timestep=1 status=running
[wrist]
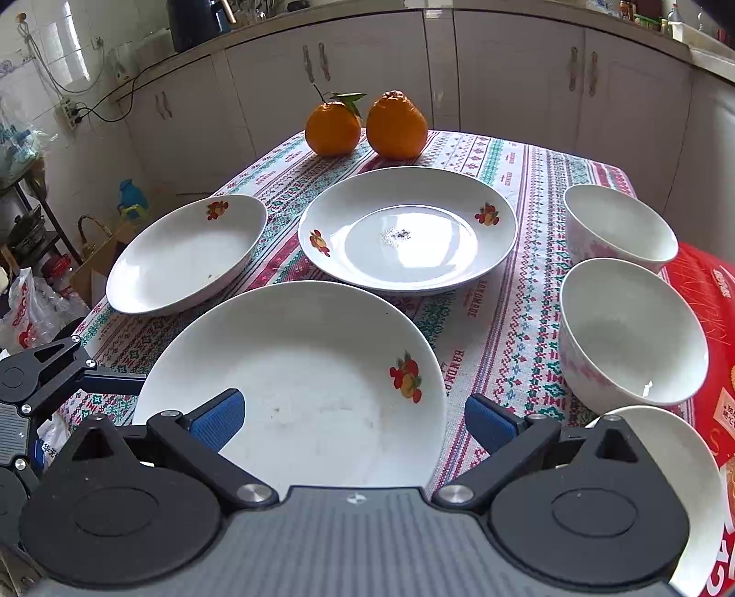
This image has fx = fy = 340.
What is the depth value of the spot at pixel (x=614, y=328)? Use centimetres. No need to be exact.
18
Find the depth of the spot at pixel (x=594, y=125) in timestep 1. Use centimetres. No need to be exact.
71
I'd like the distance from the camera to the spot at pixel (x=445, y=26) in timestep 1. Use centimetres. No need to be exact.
68
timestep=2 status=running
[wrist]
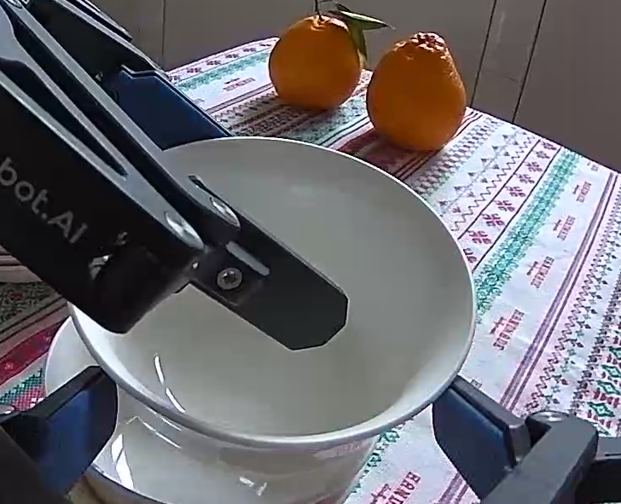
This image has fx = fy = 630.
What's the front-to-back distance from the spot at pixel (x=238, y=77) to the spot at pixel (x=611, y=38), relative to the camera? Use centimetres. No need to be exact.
38
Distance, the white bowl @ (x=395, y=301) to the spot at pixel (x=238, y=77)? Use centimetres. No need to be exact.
44
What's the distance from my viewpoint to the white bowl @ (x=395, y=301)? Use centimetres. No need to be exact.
18
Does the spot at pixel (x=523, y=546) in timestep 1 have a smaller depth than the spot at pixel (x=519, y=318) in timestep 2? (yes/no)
yes
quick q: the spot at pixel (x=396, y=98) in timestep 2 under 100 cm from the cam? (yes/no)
yes
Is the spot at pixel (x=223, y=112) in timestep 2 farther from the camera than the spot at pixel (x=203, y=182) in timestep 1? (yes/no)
no
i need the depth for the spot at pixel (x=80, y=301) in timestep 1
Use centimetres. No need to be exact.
89
